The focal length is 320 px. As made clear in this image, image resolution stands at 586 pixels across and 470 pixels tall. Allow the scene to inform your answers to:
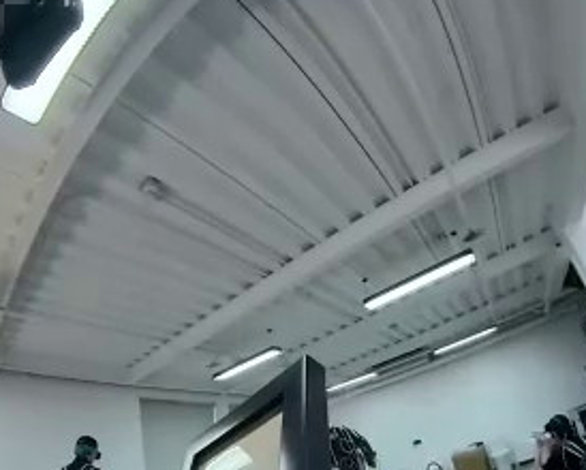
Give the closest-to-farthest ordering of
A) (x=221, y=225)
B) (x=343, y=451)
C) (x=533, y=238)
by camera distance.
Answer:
(x=343, y=451) < (x=221, y=225) < (x=533, y=238)

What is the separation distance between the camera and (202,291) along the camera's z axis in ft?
9.450

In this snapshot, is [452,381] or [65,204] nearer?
[65,204]

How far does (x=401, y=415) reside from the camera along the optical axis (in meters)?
5.149

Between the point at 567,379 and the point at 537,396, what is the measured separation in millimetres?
597

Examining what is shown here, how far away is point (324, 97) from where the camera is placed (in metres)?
1.768

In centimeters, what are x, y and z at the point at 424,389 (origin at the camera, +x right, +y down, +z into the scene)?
(245.5, 274.0, 514.3)

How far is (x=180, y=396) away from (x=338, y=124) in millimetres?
4455

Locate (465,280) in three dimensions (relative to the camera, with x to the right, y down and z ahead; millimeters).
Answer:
(2073, 467, 3593)

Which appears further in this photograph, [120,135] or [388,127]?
[388,127]

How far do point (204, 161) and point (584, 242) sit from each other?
3.459 meters

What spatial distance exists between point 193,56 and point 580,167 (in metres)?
2.718

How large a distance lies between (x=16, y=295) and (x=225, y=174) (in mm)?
2149

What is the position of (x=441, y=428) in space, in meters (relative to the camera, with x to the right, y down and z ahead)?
(2.696, 3.303, 4.657)

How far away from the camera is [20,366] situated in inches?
113.93

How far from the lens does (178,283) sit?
271.7 centimetres

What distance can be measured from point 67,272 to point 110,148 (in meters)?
1.234

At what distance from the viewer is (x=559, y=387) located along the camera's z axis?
12.983 ft

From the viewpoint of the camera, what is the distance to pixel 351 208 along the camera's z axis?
2444mm

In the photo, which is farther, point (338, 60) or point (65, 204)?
point (65, 204)

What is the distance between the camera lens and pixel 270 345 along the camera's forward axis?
13.620ft

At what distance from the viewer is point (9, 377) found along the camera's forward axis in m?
2.828

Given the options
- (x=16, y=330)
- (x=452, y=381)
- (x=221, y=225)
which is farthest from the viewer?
(x=452, y=381)
